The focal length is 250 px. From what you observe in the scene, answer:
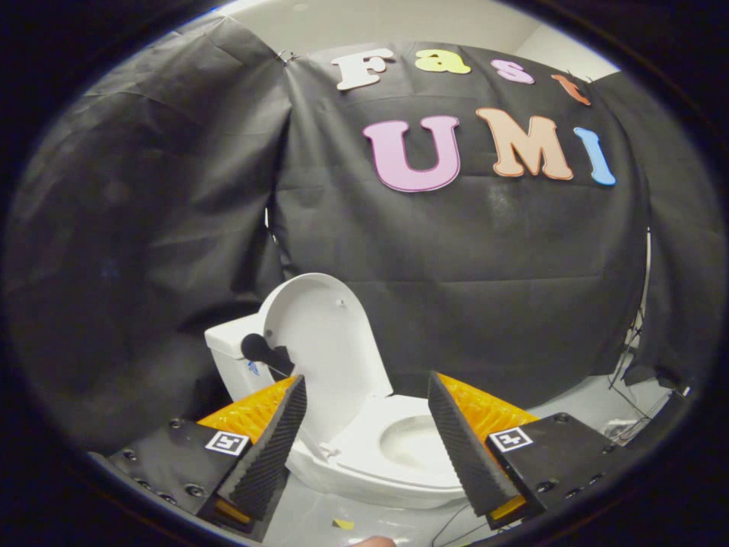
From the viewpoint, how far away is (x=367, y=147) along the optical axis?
2.568 ft

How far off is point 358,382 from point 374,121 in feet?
3.246

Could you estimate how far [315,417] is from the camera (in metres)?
0.448

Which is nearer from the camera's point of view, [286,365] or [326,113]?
[286,365]

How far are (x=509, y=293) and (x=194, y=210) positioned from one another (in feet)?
3.215

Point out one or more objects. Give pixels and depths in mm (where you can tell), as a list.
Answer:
- floor [594,403]
- toilet [380,456]: 378 mm
- tank [231,346]: 343 mm
- booth wall [473,266]: 739 mm

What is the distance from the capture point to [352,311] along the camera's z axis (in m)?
0.630

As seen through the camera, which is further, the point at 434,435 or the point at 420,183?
the point at 420,183

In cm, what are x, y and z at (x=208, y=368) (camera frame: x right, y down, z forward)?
(-35.7, 24.0, 44.5)

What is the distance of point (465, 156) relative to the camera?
2.267 ft

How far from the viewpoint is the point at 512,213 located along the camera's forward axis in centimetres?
69.1

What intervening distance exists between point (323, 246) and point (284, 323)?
46.1 cm

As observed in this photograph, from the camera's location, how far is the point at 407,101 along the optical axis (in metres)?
0.700

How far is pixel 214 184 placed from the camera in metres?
0.574

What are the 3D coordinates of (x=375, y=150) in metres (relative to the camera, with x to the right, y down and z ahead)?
(0.035, -0.490, 0.769)

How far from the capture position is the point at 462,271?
0.750 metres

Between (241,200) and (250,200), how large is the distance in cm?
4.3

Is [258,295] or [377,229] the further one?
[377,229]
